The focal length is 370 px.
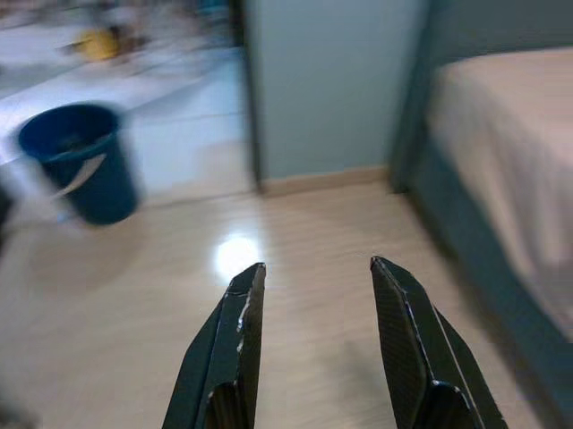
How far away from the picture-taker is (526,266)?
26.32 inches

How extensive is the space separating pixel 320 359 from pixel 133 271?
1.757ft

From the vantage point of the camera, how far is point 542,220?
631 mm

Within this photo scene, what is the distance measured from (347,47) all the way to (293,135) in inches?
10.54

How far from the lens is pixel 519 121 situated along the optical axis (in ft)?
2.227

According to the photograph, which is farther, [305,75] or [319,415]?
[305,75]

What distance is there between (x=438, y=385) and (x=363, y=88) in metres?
0.971

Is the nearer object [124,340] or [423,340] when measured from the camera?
[423,340]

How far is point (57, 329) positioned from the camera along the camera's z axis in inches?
34.35

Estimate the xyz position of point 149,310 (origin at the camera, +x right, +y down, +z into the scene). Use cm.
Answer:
(-34.1, 23.9, 89.6)

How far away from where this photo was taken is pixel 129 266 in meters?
0.985

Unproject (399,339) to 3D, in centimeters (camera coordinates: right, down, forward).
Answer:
(2.5, 2.9, 8.3)

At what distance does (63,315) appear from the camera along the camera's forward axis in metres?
0.894

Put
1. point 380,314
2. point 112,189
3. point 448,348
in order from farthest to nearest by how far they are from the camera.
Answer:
point 112,189 > point 380,314 > point 448,348

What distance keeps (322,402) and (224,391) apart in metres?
0.811

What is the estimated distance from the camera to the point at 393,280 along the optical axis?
93 millimetres

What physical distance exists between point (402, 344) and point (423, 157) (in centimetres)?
98.5

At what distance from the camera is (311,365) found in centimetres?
82.2

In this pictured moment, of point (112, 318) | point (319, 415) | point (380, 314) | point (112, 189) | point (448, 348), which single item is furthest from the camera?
point (112, 189)

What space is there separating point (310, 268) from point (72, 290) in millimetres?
614

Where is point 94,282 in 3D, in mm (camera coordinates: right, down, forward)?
(-506, 182, 951)

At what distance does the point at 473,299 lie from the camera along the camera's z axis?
0.917m

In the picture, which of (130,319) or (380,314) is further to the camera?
(130,319)
